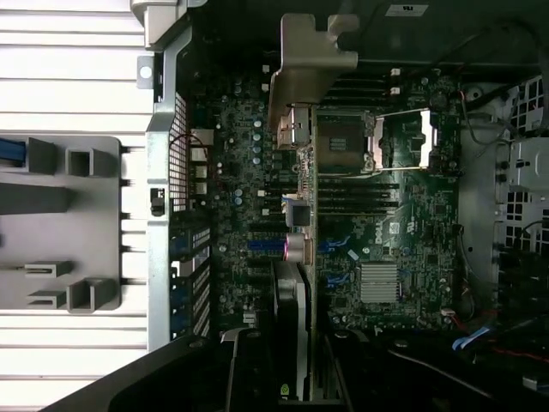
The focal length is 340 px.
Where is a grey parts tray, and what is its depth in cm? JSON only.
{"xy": [60, 255], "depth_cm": 39.8}
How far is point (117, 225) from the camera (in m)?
0.40
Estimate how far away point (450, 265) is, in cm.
39.0
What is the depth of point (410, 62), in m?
0.37
